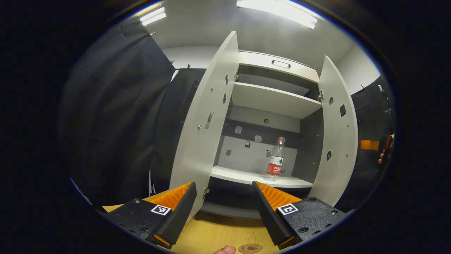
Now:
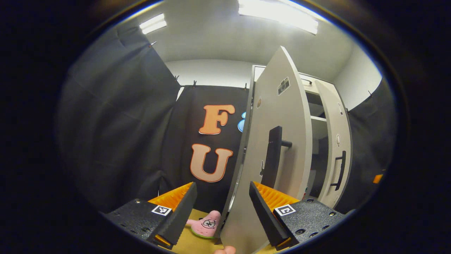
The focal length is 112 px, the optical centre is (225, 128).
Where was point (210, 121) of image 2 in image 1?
hidden
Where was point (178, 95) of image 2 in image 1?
[172, 77]
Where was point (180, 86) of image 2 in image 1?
[175, 70]
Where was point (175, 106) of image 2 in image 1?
[169, 86]
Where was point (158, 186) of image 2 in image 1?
[150, 160]
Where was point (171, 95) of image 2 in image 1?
[166, 77]
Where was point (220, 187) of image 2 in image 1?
hidden
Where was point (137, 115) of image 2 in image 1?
[135, 94]
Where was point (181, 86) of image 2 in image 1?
[176, 70]
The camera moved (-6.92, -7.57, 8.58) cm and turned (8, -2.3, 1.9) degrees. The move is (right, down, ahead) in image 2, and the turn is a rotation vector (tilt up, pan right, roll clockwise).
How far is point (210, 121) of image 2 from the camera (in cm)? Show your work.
Match in image 1: hidden, so can't triangulate
Depth ≈ 87.1 cm
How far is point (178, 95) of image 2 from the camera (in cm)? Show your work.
Match in image 1: (172, 77)
Lens distortion: too large to triangulate
Depth ≈ 103.4 cm
